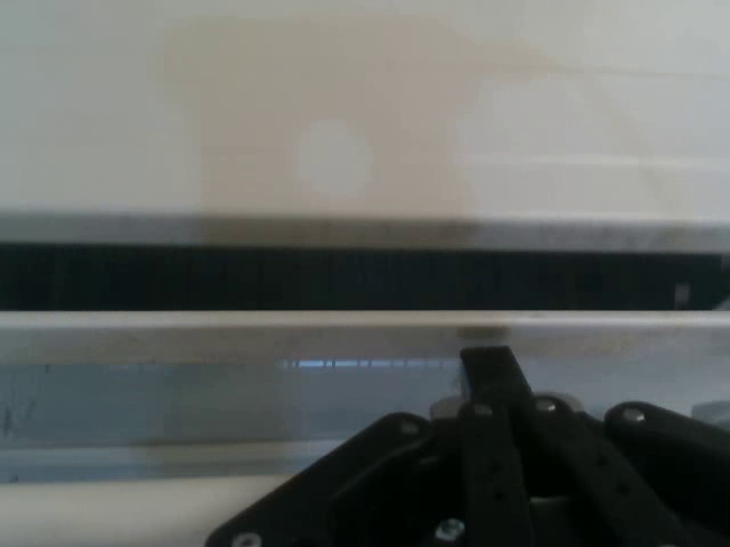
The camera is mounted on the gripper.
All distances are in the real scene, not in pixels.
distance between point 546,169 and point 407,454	0.10 meters
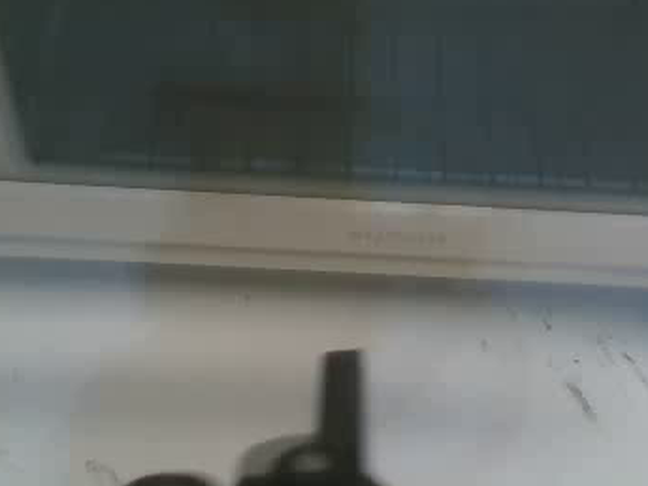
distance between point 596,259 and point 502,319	0.06 meters
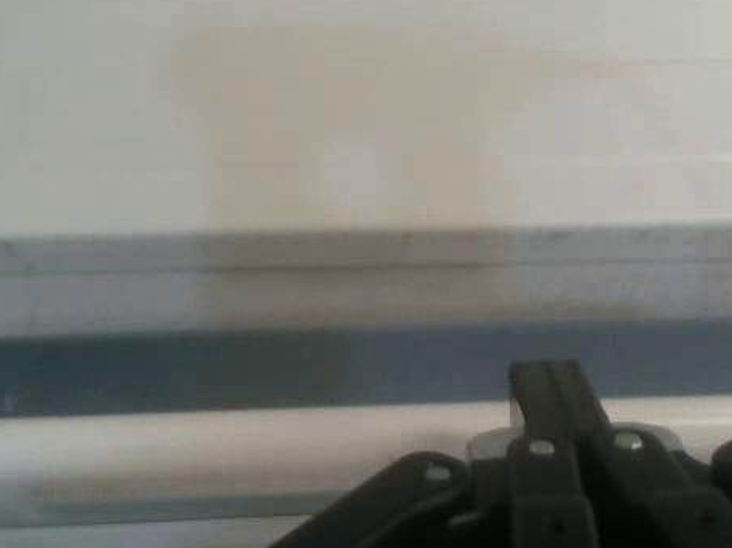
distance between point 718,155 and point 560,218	0.05 meters
